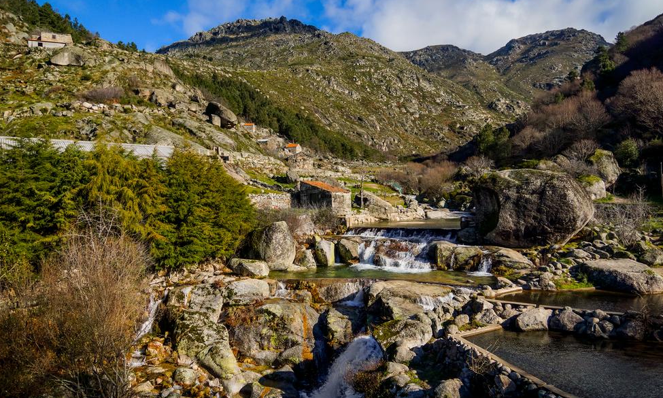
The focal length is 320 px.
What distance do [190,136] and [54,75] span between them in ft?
112

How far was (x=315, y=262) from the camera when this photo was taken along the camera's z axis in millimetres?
25775

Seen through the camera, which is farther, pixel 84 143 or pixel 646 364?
pixel 84 143

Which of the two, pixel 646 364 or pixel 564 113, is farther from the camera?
pixel 564 113

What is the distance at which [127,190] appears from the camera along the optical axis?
18.1 m

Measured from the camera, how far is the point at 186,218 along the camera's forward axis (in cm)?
2061

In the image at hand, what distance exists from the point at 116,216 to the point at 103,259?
10.0 ft

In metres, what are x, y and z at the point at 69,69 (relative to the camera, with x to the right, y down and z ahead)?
(-58.07, -28.74, 71.67)

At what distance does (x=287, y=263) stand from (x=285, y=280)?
3477mm

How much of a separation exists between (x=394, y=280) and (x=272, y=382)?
8.72m

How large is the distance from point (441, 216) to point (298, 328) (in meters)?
40.4

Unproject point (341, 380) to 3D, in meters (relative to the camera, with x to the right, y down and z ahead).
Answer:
(0.37, 7.06, 12.55)

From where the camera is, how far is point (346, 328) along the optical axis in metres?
15.8

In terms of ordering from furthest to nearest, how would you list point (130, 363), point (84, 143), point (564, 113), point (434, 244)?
point (564, 113) > point (84, 143) > point (434, 244) > point (130, 363)

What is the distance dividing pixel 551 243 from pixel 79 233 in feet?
95.2

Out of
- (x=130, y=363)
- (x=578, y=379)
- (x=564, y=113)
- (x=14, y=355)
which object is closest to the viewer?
(x=578, y=379)

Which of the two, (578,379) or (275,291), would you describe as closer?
(578,379)

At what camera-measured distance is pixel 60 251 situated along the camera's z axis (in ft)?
53.5

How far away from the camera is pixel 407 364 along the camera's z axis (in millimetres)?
11341

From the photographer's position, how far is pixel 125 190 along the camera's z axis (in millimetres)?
18158

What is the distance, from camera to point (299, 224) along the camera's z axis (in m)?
29.3

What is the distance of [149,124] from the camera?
56.9 metres

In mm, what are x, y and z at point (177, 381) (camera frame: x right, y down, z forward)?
(-5814, 6870, 12226)
